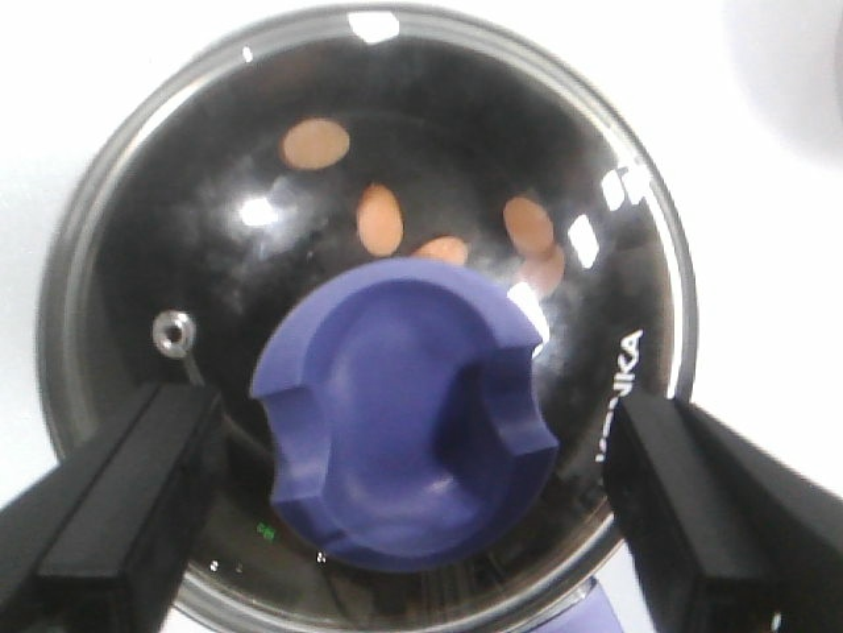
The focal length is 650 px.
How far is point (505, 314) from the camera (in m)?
0.119
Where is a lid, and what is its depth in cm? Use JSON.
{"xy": [464, 150], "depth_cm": 23.0}
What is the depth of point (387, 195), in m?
0.240
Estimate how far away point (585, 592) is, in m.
0.197
